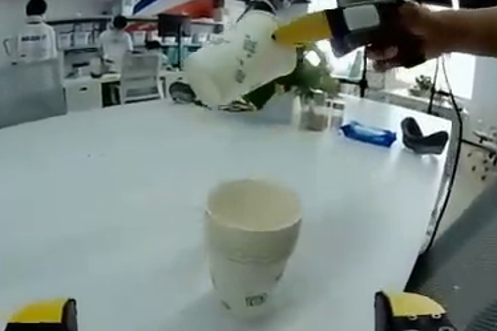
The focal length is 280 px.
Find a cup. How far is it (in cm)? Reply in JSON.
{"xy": [251, 214], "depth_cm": 21.4}
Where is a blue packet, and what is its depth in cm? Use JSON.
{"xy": [352, 129], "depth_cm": 78.7}
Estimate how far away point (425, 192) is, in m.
0.461
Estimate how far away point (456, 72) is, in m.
3.623
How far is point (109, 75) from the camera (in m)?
3.098
